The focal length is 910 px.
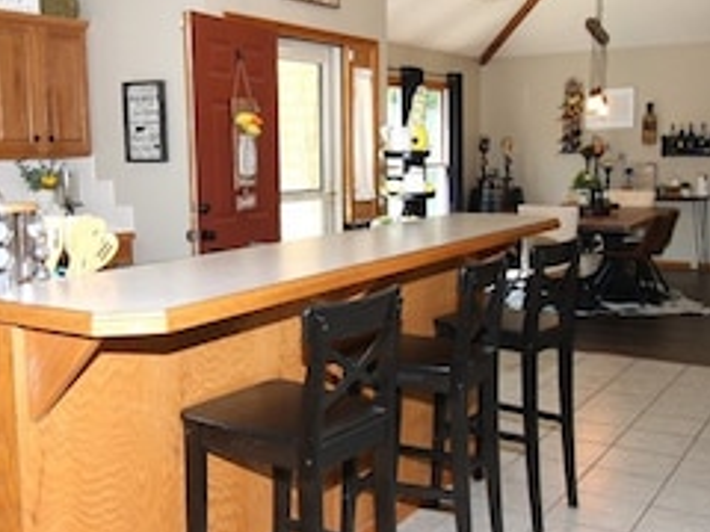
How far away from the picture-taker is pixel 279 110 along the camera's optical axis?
18.2 ft

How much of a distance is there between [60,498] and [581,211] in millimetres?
6410

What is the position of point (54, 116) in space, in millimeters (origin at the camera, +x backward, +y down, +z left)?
(-4900, -812, 1647)

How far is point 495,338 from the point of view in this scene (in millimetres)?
2981

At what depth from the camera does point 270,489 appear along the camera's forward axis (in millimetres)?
2681

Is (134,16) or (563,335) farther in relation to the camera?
(134,16)

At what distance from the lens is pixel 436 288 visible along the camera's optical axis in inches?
139

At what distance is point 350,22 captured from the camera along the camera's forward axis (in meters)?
6.03

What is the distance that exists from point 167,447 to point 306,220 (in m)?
3.91

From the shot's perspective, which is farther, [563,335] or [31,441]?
[563,335]

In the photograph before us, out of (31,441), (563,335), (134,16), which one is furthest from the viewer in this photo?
(134,16)

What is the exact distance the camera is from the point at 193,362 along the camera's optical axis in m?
2.36

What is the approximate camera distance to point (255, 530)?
2625mm

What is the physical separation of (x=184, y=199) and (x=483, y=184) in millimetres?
5967

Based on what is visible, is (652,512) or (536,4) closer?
(652,512)

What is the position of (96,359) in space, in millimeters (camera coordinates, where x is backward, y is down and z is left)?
(-2081, 218, 606)

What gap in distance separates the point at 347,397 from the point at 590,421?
2.54 metres

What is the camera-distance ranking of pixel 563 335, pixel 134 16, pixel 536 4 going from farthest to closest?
pixel 536 4 > pixel 134 16 > pixel 563 335

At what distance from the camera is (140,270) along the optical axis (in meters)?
2.24

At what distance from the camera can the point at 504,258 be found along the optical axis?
110 inches

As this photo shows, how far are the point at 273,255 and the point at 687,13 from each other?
8.03 meters

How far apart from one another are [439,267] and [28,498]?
196cm

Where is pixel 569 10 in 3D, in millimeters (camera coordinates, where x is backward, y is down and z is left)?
(-9730, -2662, -2211)
